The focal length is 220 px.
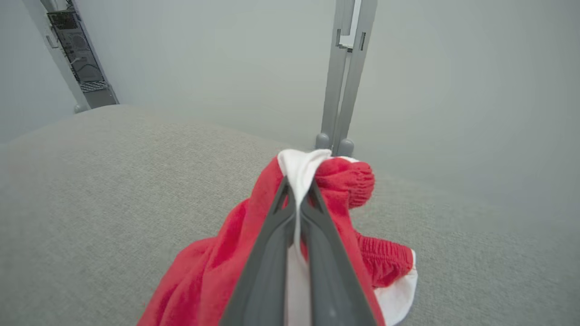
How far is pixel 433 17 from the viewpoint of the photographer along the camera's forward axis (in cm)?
40.7

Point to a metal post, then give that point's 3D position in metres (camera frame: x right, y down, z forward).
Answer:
[344,72], at (0.132, -0.214, 0.535)

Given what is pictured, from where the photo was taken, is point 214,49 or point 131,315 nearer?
point 131,315

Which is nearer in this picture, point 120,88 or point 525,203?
point 525,203

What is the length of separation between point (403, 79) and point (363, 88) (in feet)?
0.282

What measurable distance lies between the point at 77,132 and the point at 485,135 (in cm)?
80.1

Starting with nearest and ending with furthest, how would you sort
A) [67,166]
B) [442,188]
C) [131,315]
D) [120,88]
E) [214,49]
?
1. [131,315]
2. [67,166]
3. [442,188]
4. [214,49]
5. [120,88]

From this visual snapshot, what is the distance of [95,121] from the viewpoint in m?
0.419

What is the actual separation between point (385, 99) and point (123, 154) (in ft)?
1.736

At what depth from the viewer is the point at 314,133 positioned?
2.174 ft

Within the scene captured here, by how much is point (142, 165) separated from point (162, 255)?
153 mm

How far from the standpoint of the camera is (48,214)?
23.7 cm

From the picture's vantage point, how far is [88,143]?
0.350m

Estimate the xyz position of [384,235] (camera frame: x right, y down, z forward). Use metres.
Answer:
(0.098, 0.076, 0.232)

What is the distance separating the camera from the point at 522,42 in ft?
1.209

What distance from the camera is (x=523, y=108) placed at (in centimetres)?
41.9

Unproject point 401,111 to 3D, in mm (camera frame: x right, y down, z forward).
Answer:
(262, -120, 524)

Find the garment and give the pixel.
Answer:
(199, 270)

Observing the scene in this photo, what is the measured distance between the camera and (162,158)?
320 mm
